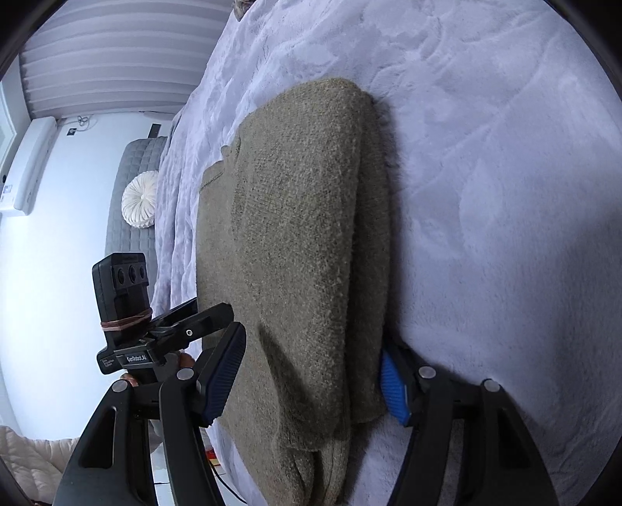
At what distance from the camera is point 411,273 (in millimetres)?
79

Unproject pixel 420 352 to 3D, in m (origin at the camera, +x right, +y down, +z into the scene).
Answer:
(0.042, 0.031, 0.076)

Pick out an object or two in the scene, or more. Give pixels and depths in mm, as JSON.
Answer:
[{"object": "grey quilted headboard", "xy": [133, 155], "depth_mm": 1237}, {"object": "garment", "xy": [303, 249], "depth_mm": 87}]

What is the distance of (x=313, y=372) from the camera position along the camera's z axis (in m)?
0.09

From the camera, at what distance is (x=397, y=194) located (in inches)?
3.24

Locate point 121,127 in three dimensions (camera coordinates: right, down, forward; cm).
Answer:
(-156.3, -117.5, 131.3)

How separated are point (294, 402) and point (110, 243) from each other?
161.2cm

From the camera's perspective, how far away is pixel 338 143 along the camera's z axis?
0.08m

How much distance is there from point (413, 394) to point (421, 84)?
0.354 ft

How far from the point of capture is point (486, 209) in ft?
0.18

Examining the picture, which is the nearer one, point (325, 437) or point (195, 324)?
point (325, 437)

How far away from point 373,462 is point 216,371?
9.0 centimetres

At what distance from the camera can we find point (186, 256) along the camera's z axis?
25.49 inches

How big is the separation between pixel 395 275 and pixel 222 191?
182 millimetres

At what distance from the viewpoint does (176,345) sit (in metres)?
0.16

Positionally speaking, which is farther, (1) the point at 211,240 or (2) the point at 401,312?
(1) the point at 211,240

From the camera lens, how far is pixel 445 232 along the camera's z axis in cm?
6.8

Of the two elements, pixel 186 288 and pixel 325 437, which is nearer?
pixel 325 437
